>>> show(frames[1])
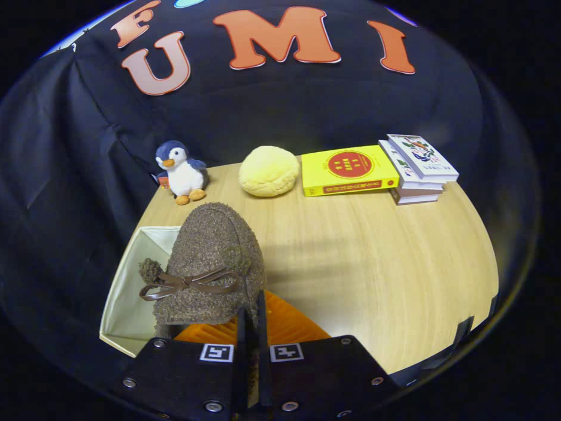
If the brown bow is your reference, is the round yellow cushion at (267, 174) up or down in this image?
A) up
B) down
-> A) up
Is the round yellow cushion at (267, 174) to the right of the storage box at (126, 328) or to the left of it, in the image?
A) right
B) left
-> A) right
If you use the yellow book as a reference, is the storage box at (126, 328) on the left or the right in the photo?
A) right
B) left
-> B) left
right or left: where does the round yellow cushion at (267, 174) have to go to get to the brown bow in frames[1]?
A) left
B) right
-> A) left
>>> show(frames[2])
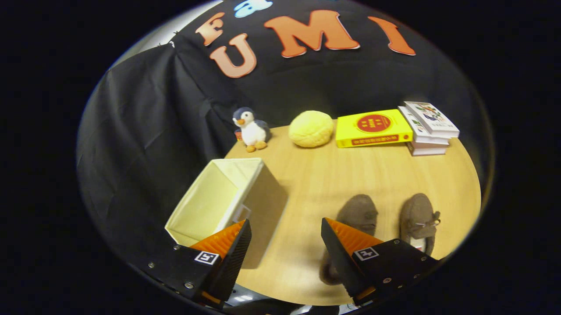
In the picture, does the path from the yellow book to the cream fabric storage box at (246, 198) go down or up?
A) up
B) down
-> B) down
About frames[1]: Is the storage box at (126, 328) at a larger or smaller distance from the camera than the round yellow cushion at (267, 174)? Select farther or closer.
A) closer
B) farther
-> A) closer
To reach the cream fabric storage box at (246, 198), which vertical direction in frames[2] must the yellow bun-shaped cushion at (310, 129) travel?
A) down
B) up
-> A) down
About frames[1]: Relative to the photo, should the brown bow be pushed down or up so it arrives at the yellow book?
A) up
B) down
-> A) up
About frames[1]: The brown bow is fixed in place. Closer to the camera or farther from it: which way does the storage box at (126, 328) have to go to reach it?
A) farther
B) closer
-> B) closer
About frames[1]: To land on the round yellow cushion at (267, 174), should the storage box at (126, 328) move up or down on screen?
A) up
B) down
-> A) up
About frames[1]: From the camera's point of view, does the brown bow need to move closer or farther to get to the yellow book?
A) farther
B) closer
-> A) farther
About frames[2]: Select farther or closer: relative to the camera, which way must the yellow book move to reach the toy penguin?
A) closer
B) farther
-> B) farther
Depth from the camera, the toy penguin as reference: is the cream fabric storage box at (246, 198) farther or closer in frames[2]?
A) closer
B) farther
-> A) closer
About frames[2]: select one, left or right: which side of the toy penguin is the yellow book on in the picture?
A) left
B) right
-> B) right
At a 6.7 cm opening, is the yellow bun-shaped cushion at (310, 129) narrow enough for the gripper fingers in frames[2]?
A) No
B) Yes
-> A) No
